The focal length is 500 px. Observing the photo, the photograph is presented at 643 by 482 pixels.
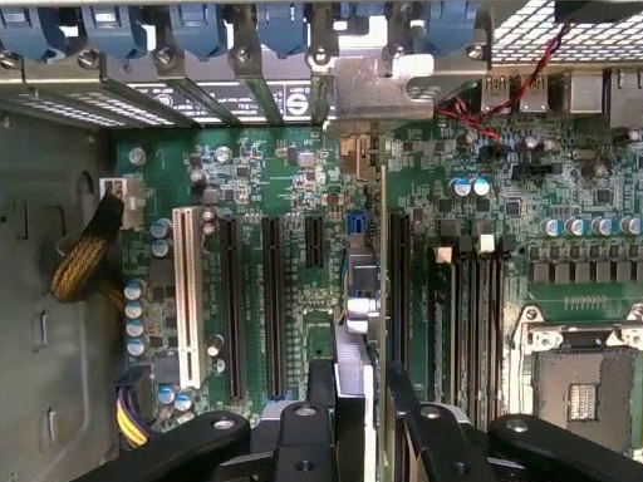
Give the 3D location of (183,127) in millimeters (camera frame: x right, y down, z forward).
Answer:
(-66, -55, 236)

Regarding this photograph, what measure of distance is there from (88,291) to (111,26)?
140 millimetres

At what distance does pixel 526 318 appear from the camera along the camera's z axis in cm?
24.8

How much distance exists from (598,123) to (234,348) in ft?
0.657

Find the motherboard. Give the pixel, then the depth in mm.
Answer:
(246,168), 238 mm

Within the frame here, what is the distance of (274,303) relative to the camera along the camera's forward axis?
0.241 metres

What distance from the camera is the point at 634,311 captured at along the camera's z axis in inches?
9.86

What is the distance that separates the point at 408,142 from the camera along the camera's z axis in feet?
0.784

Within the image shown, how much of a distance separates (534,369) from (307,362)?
0.378 ft

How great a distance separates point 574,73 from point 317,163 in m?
0.120

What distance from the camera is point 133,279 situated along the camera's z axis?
9.57 inches

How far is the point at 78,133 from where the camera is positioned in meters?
0.214

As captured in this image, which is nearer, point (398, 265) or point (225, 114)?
point (225, 114)

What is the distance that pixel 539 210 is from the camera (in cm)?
24.4

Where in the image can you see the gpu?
(358, 294)

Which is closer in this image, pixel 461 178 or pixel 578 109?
pixel 578 109

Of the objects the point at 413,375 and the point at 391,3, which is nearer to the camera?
the point at 391,3

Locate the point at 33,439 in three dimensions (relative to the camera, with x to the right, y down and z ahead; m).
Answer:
(-0.105, 0.073, 0.181)

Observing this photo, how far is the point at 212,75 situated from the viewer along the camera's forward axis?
135mm
